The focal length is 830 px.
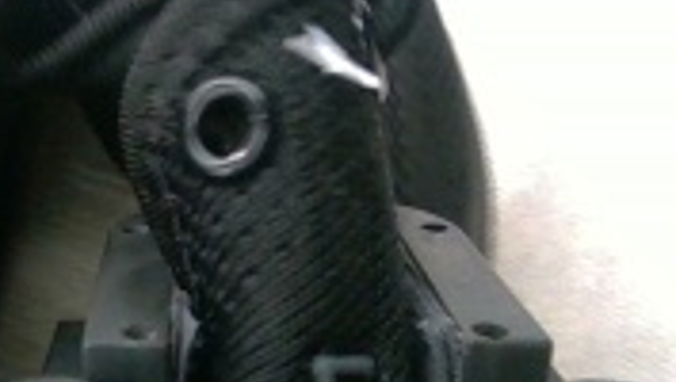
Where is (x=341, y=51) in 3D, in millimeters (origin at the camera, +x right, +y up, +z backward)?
(0, 12, -76)

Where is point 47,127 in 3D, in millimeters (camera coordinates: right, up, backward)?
(-40, 9, -109)

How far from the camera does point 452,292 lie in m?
0.085

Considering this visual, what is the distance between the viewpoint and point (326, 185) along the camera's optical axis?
2.96 inches

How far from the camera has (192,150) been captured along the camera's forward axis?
7.5 centimetres

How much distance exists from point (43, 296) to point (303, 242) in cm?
4.9

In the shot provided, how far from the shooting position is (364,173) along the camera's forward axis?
3.00 inches

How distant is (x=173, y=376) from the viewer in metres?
0.074

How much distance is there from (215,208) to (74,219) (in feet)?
0.140

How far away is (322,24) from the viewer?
7.6 centimetres

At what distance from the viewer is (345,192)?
7.6 cm

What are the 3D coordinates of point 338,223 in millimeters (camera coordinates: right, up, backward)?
(0, -3, -75)

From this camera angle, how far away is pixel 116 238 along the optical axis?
0.302ft

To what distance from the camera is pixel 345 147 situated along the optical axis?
0.076 meters
